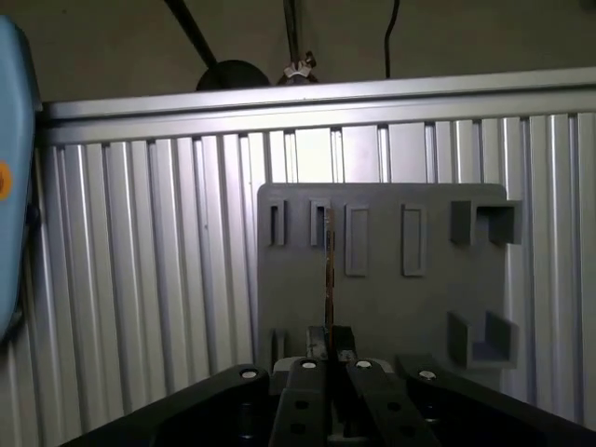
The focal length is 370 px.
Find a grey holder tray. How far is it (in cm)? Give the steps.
Location: (421, 247)
Opposite edges: (259, 284), (503, 286)
Size in the image = sqrt((503 - 259)^2 + (286 - 284)^2) = 244 px
True size: about 20.5 cm
Distance from the camera = focal length * true size / size in the image = 370 * 20.5 / 244 = 31.1 cm
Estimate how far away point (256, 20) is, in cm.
110.5
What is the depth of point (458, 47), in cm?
110.1
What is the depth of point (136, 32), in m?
1.131
